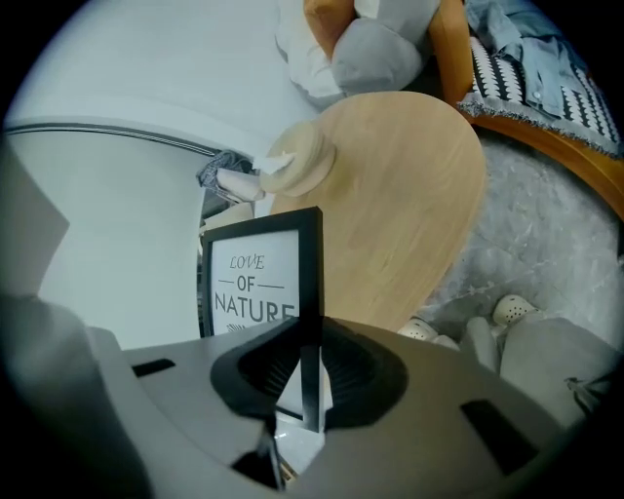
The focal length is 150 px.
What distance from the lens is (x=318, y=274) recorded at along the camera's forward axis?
0.110 m

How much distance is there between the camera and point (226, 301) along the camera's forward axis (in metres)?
0.134

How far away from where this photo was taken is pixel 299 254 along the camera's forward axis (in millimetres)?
114

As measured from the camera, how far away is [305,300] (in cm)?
10.9

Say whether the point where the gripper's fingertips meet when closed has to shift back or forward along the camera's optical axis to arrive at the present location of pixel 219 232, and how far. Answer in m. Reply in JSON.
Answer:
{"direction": "forward", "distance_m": 0.034}

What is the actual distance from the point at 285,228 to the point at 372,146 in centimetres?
26.6

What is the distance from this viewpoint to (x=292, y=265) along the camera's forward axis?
0.383 feet

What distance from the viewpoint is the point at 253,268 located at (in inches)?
4.99

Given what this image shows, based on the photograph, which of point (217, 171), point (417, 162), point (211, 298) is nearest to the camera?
point (211, 298)

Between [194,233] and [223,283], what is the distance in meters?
0.886

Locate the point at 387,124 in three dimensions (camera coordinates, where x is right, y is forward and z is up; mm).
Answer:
(151, 222, 246)

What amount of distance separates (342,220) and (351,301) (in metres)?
0.161

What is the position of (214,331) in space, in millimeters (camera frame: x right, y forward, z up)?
(-111, 137, -97)

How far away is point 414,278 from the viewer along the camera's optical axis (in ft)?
0.641

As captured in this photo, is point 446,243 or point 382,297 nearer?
point 446,243

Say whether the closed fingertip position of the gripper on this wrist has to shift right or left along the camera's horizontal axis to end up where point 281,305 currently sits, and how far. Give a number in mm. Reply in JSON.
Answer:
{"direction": "left", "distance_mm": 18}

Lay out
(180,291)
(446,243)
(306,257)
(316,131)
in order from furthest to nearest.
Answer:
(180,291), (316,131), (446,243), (306,257)

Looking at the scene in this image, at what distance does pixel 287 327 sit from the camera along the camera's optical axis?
92 millimetres

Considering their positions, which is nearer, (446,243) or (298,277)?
(298,277)

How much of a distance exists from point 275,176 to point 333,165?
0.451 feet

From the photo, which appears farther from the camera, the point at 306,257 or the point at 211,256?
the point at 211,256

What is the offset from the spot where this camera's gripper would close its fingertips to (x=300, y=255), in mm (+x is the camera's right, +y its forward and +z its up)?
(-2, 8, 47)

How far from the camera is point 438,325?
1.472 feet

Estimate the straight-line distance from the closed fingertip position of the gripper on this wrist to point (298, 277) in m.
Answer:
0.031

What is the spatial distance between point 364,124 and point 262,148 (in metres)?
0.488

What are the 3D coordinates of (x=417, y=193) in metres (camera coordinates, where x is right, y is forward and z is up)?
(0.167, 0.195, 0.086)

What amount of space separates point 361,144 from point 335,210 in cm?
15.2
